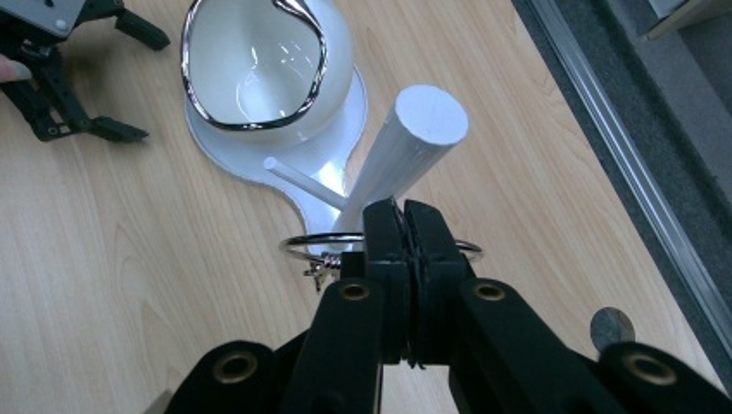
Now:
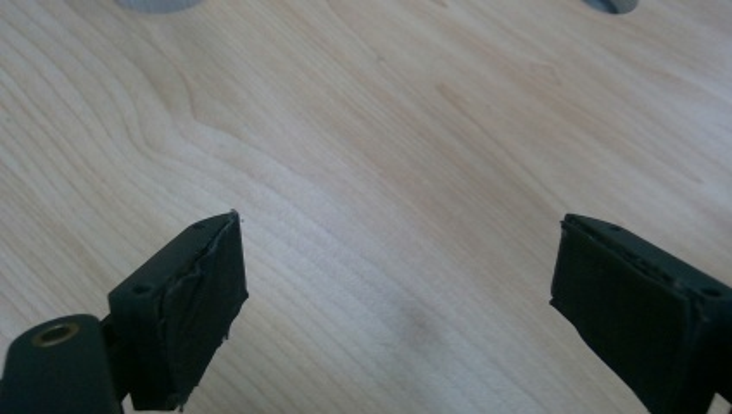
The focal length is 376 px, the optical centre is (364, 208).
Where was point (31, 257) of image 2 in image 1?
out of view
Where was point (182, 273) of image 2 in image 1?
on the gripper
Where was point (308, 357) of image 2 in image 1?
out of view
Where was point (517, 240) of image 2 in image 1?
out of view
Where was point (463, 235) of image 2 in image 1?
out of view
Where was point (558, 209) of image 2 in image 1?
out of view
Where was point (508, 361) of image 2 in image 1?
out of view
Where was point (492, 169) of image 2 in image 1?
out of view
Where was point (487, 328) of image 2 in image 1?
out of view
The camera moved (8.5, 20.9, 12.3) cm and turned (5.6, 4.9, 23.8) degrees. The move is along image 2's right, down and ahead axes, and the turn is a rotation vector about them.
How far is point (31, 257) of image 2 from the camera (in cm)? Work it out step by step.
Match in image 1: out of view, so can't triangulate
Estimated depth ≈ 14.8 cm
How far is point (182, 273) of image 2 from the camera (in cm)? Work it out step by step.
Match in image 1: it moves with the camera, so can't triangulate
Estimated depth ≈ 6.8 cm
